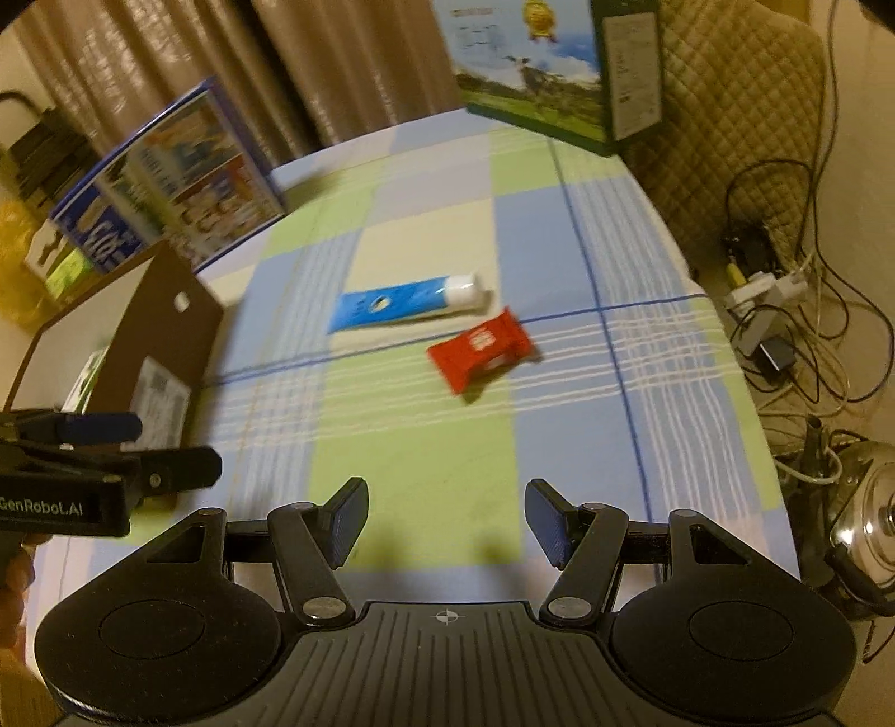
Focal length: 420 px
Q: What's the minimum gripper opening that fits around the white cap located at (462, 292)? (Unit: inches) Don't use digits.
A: one inch
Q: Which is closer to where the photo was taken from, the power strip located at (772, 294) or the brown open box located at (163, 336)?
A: the brown open box
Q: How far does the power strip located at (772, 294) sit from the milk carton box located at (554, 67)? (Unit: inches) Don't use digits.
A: seventeen inches
